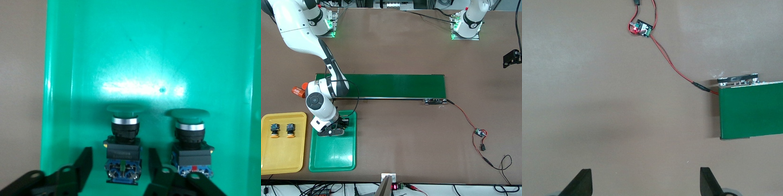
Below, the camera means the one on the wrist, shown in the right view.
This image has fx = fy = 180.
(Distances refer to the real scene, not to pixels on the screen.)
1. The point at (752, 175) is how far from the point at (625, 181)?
roughly 43.9 cm
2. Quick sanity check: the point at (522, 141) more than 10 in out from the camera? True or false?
true
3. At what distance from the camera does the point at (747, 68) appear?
roughly 54.4 cm
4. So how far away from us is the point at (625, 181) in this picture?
roughly 63.4 cm
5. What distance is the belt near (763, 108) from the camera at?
roughly 49.3 cm
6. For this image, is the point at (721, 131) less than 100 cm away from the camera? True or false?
true
